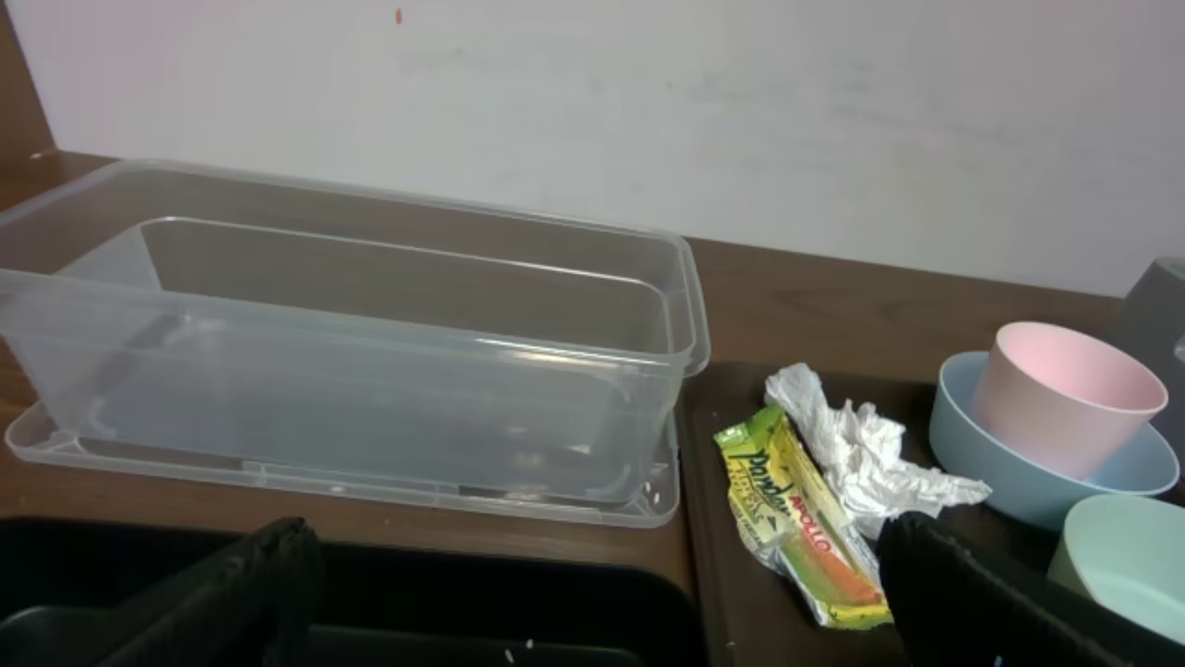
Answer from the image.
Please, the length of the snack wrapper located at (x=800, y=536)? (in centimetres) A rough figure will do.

Approx. 12 centimeters

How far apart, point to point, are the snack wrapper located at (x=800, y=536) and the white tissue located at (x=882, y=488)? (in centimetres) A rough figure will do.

Approx. 6 centimeters

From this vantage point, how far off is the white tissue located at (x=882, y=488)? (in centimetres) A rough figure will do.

Approx. 32 centimeters

